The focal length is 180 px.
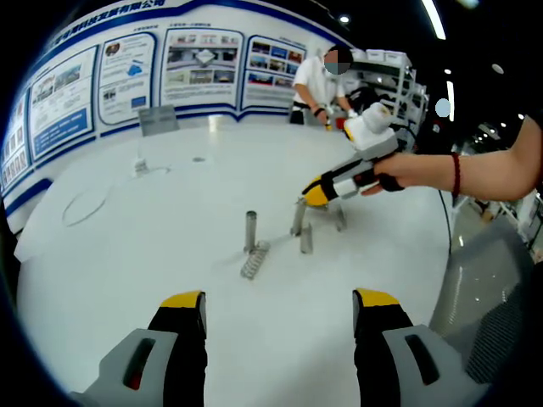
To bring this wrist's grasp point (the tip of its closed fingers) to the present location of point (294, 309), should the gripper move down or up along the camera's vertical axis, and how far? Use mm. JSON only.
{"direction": "down", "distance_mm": 45}

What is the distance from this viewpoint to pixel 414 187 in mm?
533

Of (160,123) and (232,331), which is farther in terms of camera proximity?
(160,123)

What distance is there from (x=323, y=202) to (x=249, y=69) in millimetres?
2340

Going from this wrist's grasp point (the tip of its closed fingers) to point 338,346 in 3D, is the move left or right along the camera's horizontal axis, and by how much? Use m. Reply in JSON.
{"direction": "right", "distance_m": 0.057}

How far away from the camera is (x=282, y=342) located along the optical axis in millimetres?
132

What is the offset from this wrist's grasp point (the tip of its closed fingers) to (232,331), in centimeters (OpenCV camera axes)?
(-4.4, 5.6, 2.0)

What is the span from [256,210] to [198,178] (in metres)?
0.176

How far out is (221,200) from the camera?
312mm

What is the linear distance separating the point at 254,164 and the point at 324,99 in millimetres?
1299

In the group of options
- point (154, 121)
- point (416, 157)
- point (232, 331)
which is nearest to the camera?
point (232, 331)

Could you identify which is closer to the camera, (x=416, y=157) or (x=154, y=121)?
(x=416, y=157)

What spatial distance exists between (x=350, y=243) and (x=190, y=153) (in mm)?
527

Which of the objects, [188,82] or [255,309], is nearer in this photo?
[255,309]

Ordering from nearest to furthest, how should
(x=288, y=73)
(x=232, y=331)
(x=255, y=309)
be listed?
(x=232, y=331)
(x=255, y=309)
(x=288, y=73)

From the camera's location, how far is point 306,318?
155 mm

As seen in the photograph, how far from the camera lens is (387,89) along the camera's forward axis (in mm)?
2535

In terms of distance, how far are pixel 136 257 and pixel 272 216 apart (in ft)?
0.716

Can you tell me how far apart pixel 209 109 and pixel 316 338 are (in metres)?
2.313

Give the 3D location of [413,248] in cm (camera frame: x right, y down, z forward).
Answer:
(25.1, 7.4, 25.3)

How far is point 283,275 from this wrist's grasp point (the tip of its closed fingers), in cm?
8.6

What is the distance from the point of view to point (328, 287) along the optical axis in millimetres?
189

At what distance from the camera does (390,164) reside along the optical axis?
0.217 meters

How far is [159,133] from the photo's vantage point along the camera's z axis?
53.87 inches

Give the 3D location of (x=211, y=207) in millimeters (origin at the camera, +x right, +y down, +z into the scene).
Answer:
(-109, -2, 293)

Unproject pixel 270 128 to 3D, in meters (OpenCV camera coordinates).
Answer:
(-0.036, -0.475, 1.000)

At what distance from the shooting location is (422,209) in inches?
15.31
